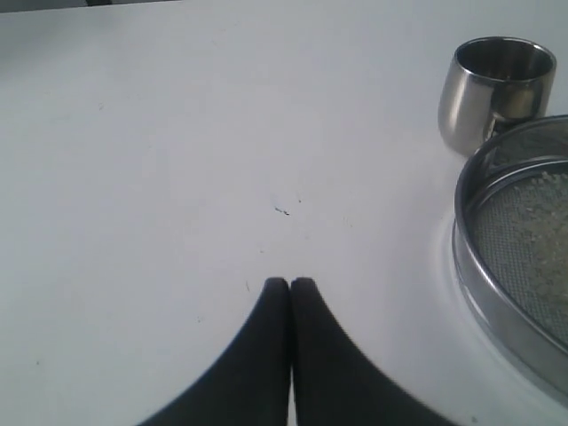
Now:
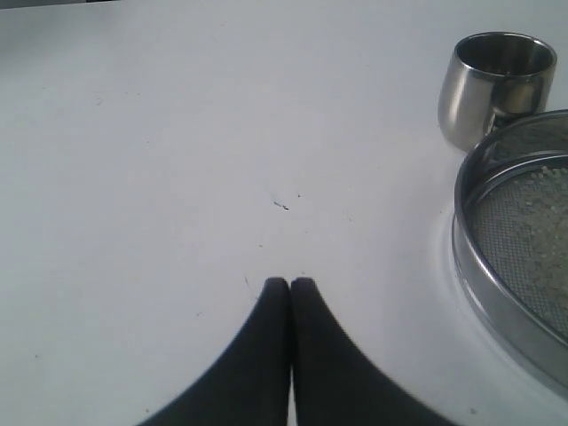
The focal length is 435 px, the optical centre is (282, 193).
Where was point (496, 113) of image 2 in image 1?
[496, 118]
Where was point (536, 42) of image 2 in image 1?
[536, 46]
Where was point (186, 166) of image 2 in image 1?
[187, 170]
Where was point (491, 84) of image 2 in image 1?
[491, 89]
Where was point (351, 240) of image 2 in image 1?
[352, 245]
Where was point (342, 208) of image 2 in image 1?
[342, 213]
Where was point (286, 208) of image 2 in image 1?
[287, 213]
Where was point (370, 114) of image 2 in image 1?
[370, 119]
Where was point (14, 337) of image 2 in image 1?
[14, 343]
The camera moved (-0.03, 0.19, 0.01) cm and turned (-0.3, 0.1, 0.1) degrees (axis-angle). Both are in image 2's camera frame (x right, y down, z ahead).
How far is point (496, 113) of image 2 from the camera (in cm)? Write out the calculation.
Same point in image 1: (496, 118)
Lens distortion: small
Corrected for the turn = (496, 118) rotated by (0.3, -0.1, -0.1) degrees = (495, 115)
Parallax in y = 115 - 113 = 2 px, too small to triangulate
Depth by eye ≈ 31.3 cm
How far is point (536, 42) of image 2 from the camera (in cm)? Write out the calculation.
Same point in image 1: (536, 46)
Lens distortion: small
Corrected for the turn = (536, 46) rotated by (0.3, -0.1, -0.1) degrees = (535, 43)
Parallax in x = 535 - 536 = -1 px, too small to triangulate
Depth by eye ≈ 31.9 cm
